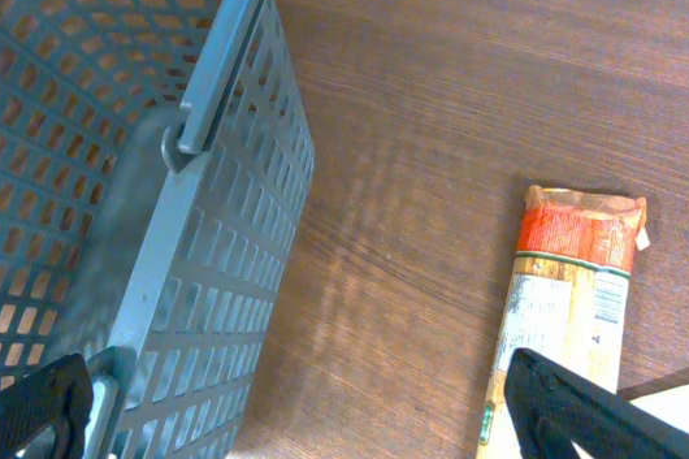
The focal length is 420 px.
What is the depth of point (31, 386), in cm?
7.5
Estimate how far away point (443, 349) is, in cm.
38.0
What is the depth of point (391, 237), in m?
0.42
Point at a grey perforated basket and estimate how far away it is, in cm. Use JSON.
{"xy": [68, 250], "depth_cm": 44.9}
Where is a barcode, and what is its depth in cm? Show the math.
Pixel: (610, 284)
Endpoints: (611, 275), (611, 321)
Apparent span = 321 - 275 = 46 px
Physical span ≈ 3.6 cm
Distance = focal length · physical span / apparent span = 420 · 3.6 / 46 = 32.9 cm
